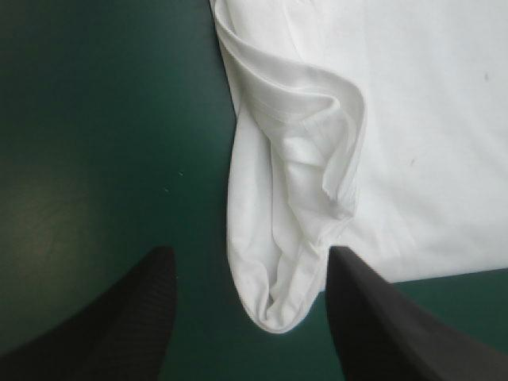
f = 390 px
- the teal-green cover at (80, 119) distance to camera: 234 mm
- side shift to align with the teal-green cover at (80, 119): 101 mm to the left
- Gripper-view vertical move to the teal-green cover at (80, 119): up
